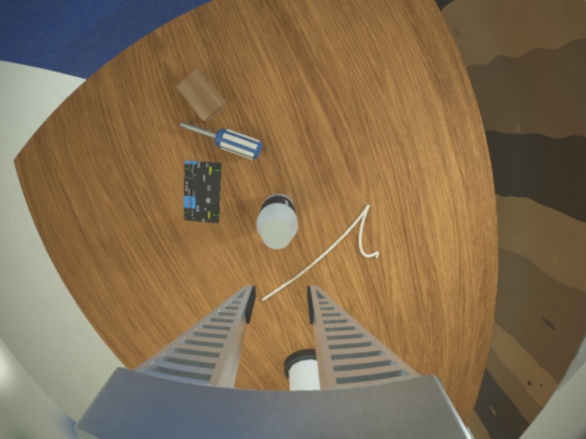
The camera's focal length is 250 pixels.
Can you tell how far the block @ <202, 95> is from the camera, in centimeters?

Roughly 27.9 centimeters.

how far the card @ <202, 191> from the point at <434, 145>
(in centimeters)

Roughly 34.7 centimeters.

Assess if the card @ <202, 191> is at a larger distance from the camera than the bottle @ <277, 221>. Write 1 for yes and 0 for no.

1

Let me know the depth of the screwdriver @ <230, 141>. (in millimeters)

Roughly 295 millimeters.

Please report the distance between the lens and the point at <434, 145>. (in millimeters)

Roughly 331 millimeters.

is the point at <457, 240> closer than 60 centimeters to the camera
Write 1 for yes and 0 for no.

1

